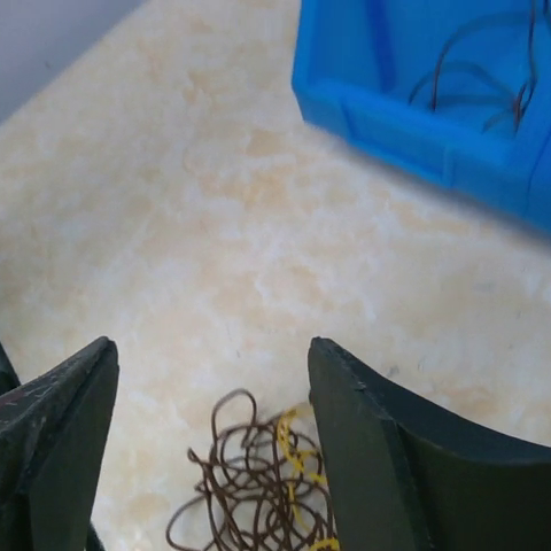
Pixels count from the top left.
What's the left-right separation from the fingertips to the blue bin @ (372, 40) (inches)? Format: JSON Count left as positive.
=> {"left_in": -3.7}
